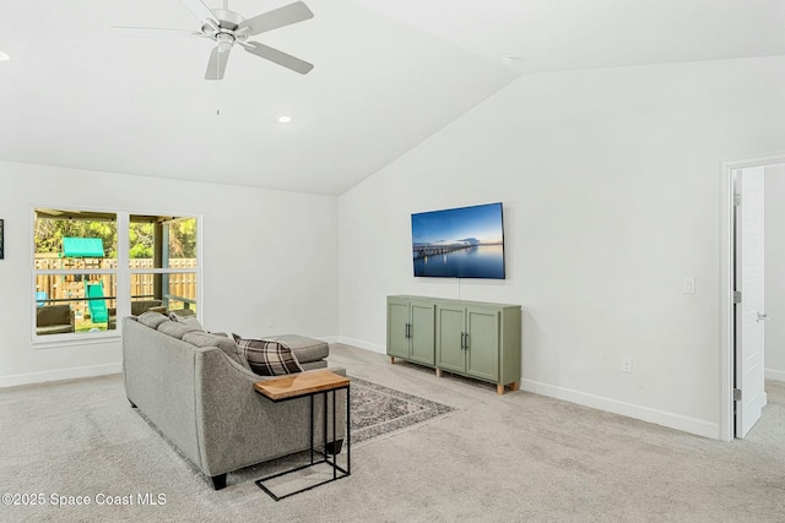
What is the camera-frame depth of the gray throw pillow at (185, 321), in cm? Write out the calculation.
Edge pixels: (169, 315), (204, 329)
True size across the line of sight ≈ 31.6 cm
Apparent size = √((204 - 169)² + (329 - 315)²) = 38 px
Focal length ≈ 470 px
Distance from the camera = focal length · true size / apparent size = 470 · 31.6 / 38 = 390.8 cm
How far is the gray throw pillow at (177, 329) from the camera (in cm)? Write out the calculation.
Edge pixels: (161, 323), (203, 331)
True size across the line of sight ≈ 29.7 cm
Apparent size = √((203 - 161)² + (331 - 323)²) = 43 px
Distance from the camera = focal length · true size / apparent size = 470 · 29.7 / 43 = 324.6 cm
